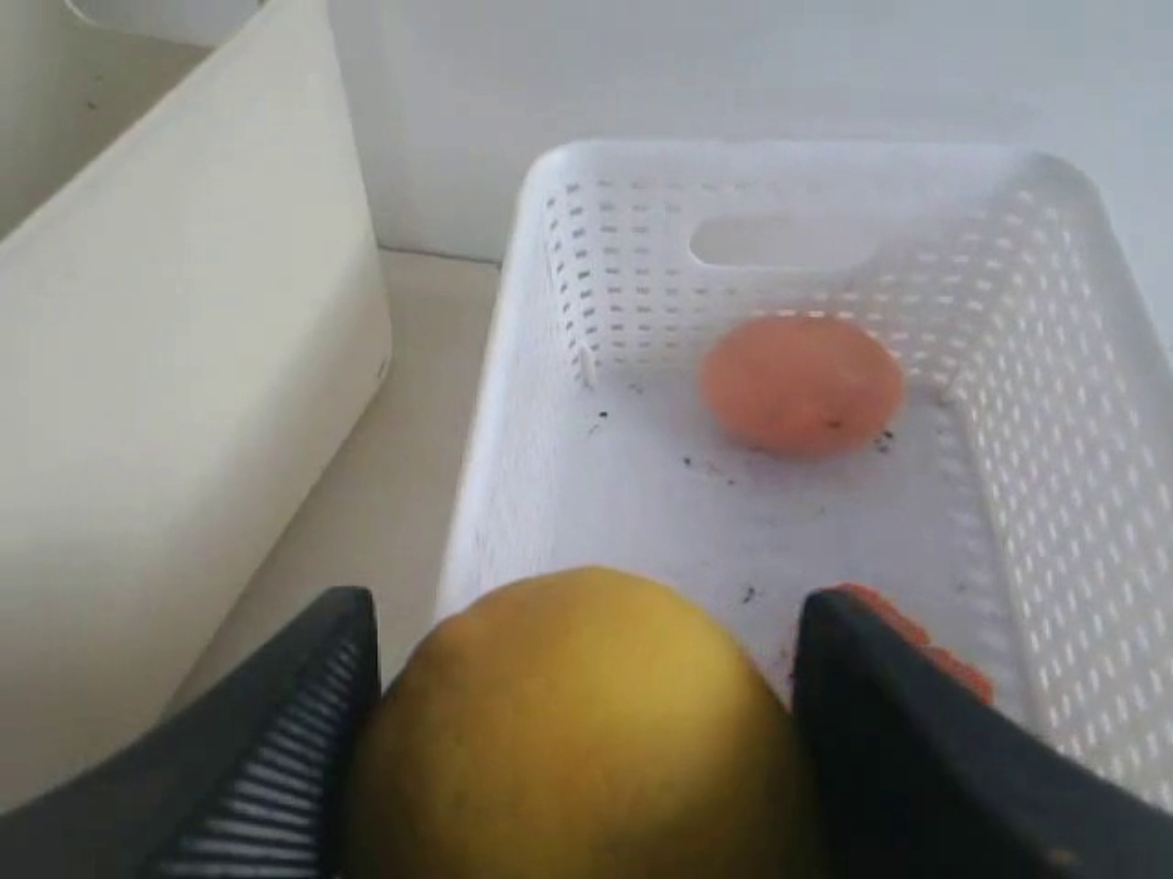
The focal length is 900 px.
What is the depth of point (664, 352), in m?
0.301
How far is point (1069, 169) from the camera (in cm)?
23.2
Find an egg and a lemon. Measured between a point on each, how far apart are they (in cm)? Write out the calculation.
Egg: at (803, 379), depth ≈ 26.6 cm
Lemon: at (578, 751), depth ≈ 8.3 cm
Offset across the image ≈ 7.6 cm
Depth offset = 26.6 - 8.3 = 18.3 cm
Distance = sqrt(offset across the image^2 + depth offset^2) = sqrt(7.6^2 + 18.3^2) = 19.8 cm
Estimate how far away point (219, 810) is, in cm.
7.1
